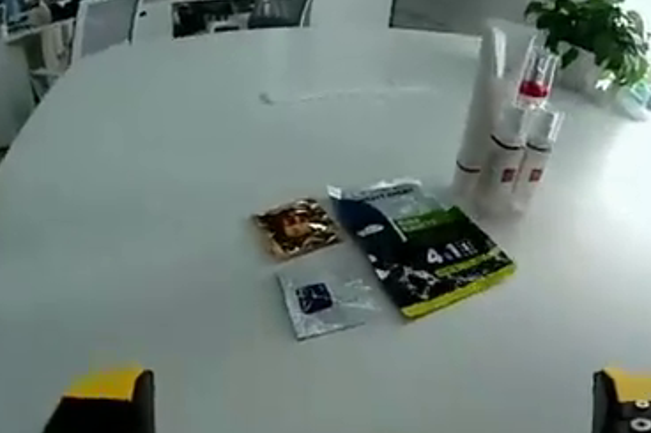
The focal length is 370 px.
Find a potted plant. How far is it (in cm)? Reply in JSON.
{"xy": [595, 34], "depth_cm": 80.9}
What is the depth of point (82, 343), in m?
0.188
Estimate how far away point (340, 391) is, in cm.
20.7
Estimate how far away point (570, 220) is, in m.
0.388
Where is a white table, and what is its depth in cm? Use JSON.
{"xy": [213, 262], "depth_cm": 27.3}
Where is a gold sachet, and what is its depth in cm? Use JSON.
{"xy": [298, 227], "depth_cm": 32.0}
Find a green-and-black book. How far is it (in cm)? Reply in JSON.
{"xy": [425, 248], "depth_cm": 31.5}
